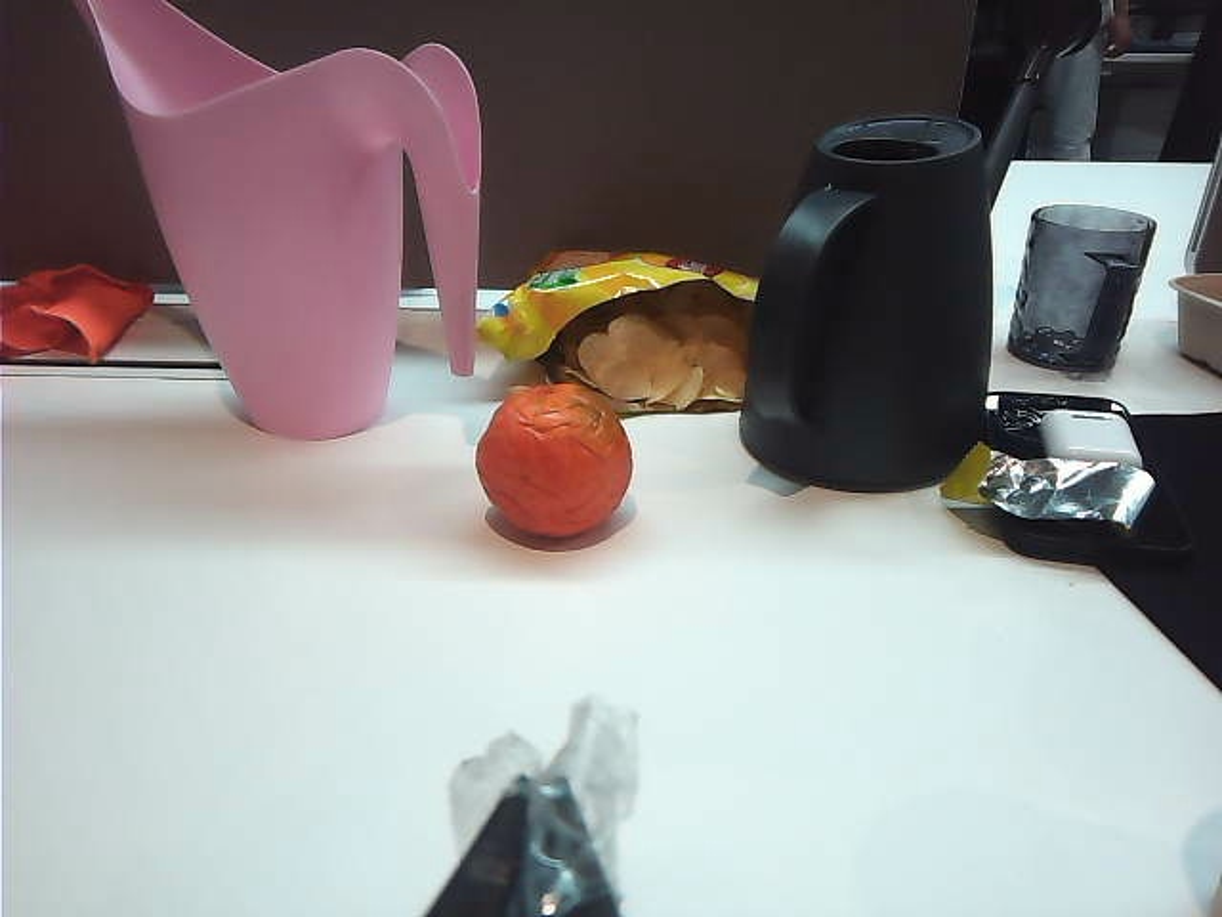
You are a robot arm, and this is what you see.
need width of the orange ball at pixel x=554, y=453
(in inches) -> 2.8 inches.
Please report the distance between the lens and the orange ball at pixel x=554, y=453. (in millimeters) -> 384 millimeters.
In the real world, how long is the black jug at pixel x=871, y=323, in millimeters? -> 198 millimeters.
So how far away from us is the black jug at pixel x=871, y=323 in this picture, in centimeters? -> 41.9 centimeters.
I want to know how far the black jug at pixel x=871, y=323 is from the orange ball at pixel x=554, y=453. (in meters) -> 0.166 meters.
